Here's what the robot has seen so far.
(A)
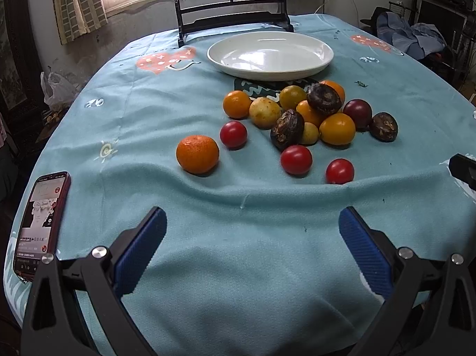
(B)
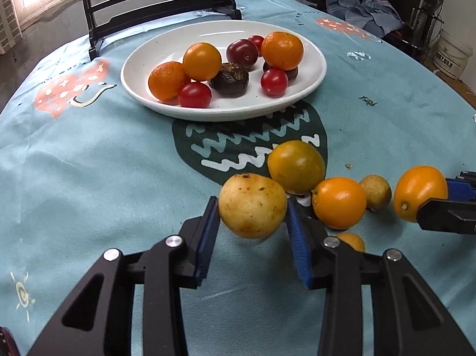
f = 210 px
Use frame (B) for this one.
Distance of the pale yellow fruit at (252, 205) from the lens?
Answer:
10 centimetres
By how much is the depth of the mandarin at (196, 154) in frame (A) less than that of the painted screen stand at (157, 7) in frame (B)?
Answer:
18 centimetres
